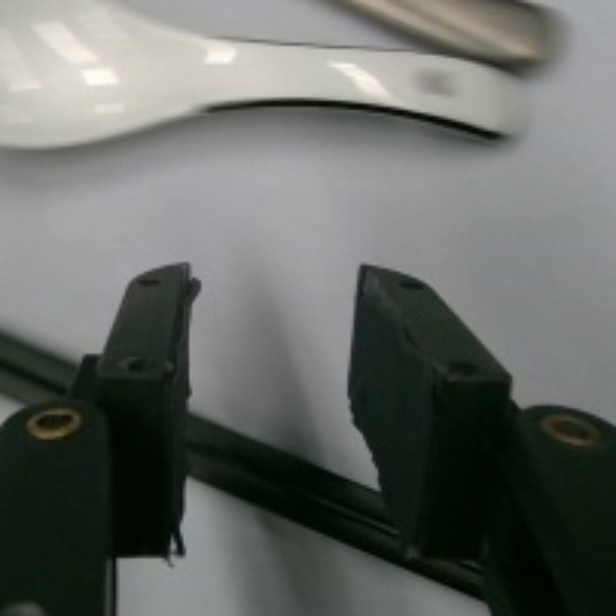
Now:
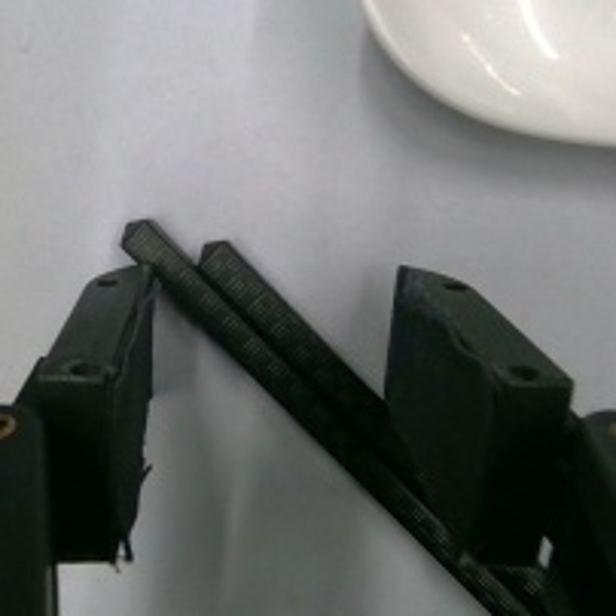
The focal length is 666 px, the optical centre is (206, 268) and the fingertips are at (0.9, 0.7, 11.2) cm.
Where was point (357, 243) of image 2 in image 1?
[19, 264]
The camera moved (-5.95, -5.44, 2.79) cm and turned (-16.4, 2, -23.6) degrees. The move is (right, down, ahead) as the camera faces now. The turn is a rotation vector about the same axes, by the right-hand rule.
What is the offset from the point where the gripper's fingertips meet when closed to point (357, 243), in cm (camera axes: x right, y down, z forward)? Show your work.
Match in image 1: (19, 264)
Lens distortion: small
With the camera's turn undone = (19, 264) rotated by (16.4, -2, 23.6) degrees = (41, -15)
Disparity in x = 41 − 357 = -316 px
Pixels from centre = 41 − 206 = -165 px
Depth = (focal length × move right − pixels from centre × move ahead) / disparity = (666 × (-5.95) − (-165) × 2.79) / (-316) = (-3962.7 − (-460.35)) / (-316) = -3502.35 / (-316) = 11.1 cm
Right of the camera = (x − centre x) × depth / focal length = (357 − 206) × 11.1 / 666 = 2.5 cm
Down from the camera = (y − centre y) × depth / focal length = (243 − 268) × 11.1 / 666 = -0.4 cm
Offset = (right, down, depth) − fingertips = (2.5, -0.4, 11.1) − (0.9, 0.7, 11.2) = (1.6, -1.1, -0.1) cm
Between the fingers? maybe
